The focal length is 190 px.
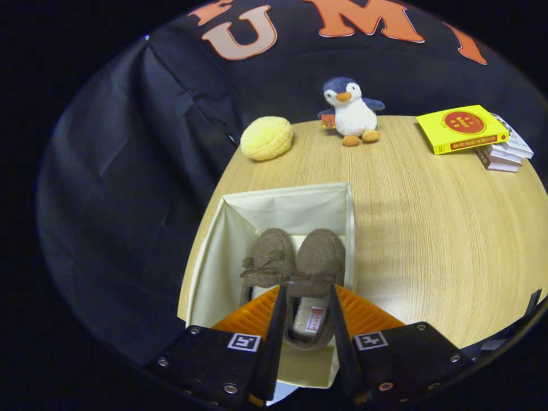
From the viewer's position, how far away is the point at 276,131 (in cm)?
50.2

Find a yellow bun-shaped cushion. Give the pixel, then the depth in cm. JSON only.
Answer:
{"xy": [266, 138], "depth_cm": 50.5}

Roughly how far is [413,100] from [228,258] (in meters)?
0.803

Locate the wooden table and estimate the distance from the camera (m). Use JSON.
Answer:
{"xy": [437, 228], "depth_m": 0.255}

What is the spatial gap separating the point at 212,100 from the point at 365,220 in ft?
3.103

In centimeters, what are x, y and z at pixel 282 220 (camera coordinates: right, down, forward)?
(1.4, 3.0, 32.4)

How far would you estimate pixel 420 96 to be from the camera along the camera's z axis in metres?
0.399

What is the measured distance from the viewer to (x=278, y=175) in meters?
0.524

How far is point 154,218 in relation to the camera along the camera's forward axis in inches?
30.46

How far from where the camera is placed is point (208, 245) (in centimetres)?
26.8

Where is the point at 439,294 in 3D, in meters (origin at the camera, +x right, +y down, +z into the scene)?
(0.277, 0.180, 0.190)

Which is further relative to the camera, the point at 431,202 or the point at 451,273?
the point at 431,202

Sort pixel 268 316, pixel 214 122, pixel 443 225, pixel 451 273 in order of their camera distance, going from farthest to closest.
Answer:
pixel 214 122 → pixel 443 225 → pixel 451 273 → pixel 268 316

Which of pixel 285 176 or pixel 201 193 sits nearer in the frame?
pixel 285 176

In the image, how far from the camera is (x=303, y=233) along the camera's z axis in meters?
0.351

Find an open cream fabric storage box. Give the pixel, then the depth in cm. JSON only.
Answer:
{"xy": [288, 194], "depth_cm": 25.3}

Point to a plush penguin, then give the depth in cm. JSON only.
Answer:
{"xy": [351, 111], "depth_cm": 40.7}

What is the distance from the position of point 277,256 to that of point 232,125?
899 millimetres

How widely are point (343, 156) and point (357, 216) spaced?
209 millimetres

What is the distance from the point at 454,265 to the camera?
201 millimetres

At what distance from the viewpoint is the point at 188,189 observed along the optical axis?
990 millimetres
